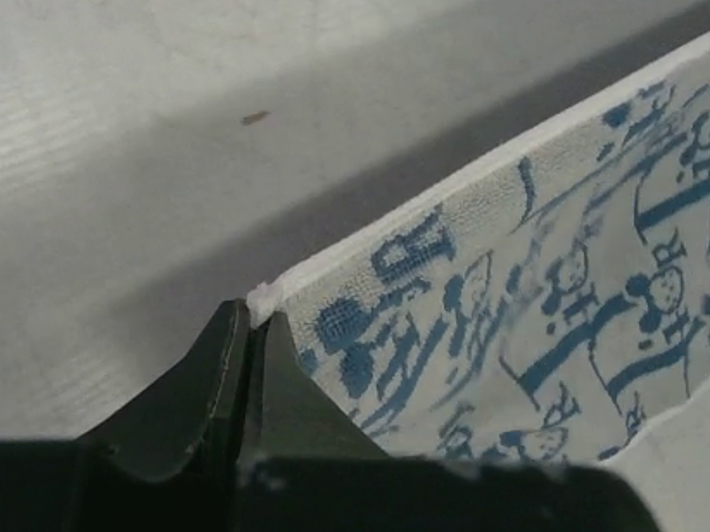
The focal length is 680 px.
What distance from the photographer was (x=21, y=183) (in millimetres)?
220

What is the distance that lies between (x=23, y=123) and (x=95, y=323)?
0.07 metres

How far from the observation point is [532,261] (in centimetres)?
32.8

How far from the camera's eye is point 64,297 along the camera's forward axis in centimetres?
23.0

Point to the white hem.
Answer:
[474, 189]

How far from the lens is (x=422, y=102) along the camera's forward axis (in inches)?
12.00

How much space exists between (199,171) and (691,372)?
31.3cm

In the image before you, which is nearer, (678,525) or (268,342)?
(268,342)

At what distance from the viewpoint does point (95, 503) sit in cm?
3.9

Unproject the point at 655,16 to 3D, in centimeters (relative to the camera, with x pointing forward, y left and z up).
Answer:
(38.1, -16.1, 13.5)

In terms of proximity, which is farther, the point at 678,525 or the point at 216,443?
the point at 678,525

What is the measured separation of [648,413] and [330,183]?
23.5cm

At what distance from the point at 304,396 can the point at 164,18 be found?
19.5 cm

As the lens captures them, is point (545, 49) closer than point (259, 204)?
No

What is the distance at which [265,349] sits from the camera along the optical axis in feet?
0.37

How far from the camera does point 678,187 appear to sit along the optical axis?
0.39 meters

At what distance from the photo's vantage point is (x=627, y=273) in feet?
1.23

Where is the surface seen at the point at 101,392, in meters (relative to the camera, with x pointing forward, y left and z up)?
(0.239, 0.092, -0.046)
